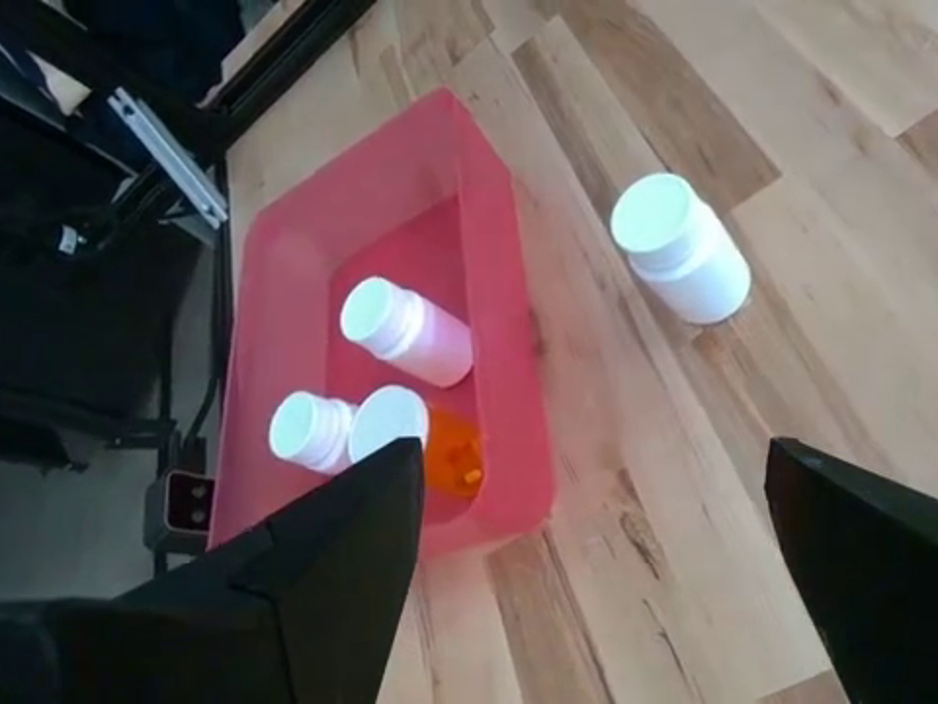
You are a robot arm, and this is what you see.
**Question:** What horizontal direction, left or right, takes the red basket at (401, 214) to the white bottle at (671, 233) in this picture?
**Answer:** right

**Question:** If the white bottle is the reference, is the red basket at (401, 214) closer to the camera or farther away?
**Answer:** farther

